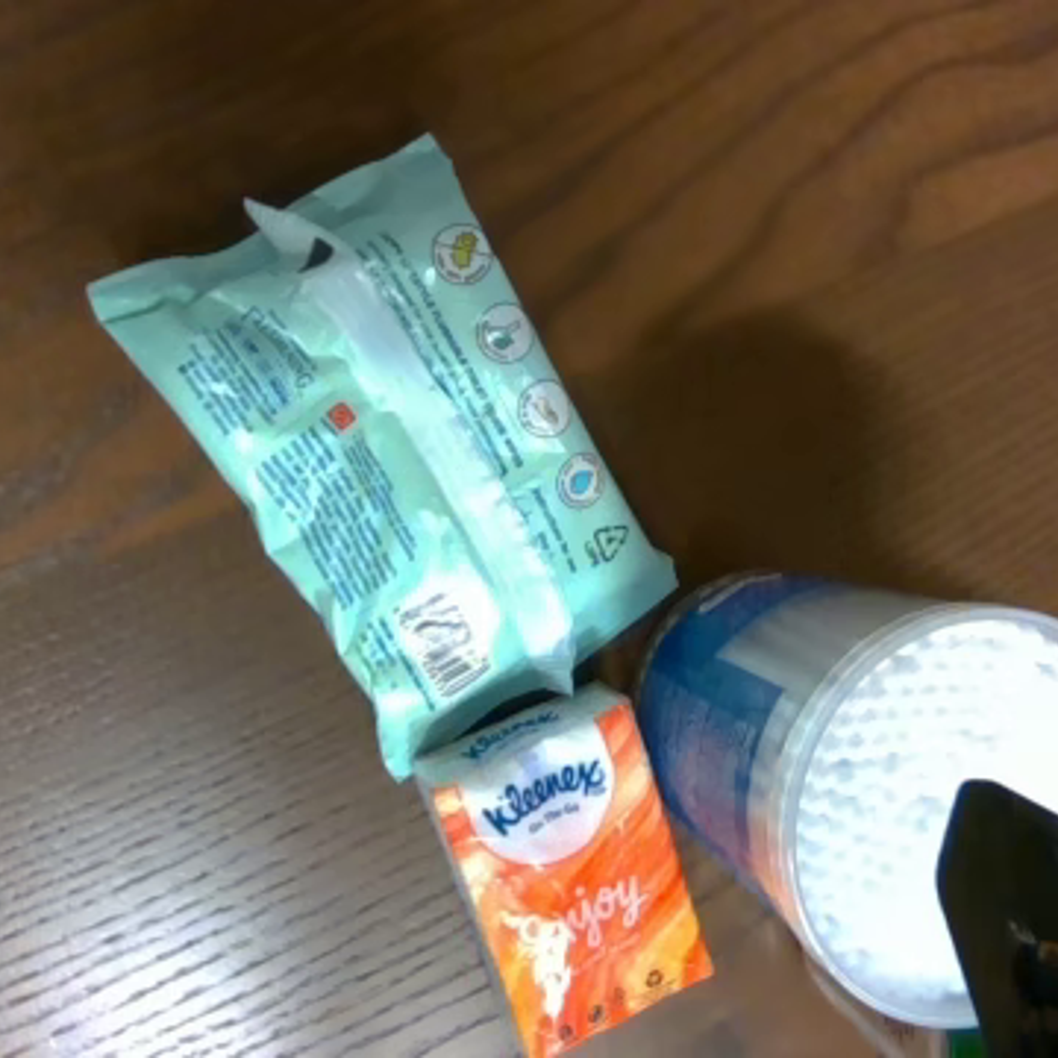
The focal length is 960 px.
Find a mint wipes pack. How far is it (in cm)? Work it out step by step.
Pixel: (330, 342)
Opposite edges: (253, 203), (523, 691)
Size in pixels = sqrt((523 - 253)^2 + (691 - 203)^2) = 558 px
True size: about 12.5 cm
Depth = focal length * true size / size in pixels = 960 * 12.5 / 558 = 21.5 cm
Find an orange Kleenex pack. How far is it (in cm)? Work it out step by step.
Pixel: (542, 783)
Opposite edges: (475, 908), (669, 832)
Size in pixels = sqrt((669 - 475)^2 + (908 - 832)^2) = 208 px
True size: about 4.9 cm
Depth = focal length * true size / size in pixels = 960 * 4.9 / 208 = 22.6 cm
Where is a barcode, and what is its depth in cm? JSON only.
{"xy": [436, 630], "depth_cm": 21.8}
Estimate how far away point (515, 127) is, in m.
0.232
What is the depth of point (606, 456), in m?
0.242
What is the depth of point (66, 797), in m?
0.223
